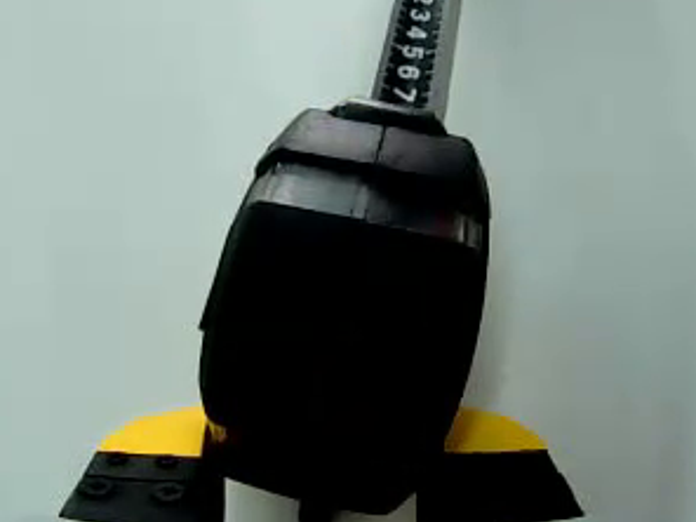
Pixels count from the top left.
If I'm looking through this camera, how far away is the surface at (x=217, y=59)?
~19.3 cm.

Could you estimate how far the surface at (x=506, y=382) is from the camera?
~15.6 cm.

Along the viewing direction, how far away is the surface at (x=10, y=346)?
~15.7 cm.

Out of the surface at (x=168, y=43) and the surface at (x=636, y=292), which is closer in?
The surface at (x=636, y=292).

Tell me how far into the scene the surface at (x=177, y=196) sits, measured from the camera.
~17.5 cm.

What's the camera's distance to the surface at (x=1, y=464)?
~14.3 cm.

